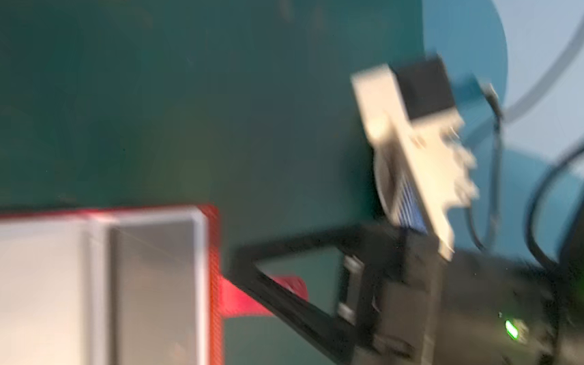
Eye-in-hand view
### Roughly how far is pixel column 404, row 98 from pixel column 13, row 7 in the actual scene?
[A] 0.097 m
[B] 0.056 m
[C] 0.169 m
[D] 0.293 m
[C]

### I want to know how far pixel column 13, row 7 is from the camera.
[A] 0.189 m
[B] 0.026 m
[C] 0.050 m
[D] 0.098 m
[A]

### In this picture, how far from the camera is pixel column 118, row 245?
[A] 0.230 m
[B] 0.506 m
[A]

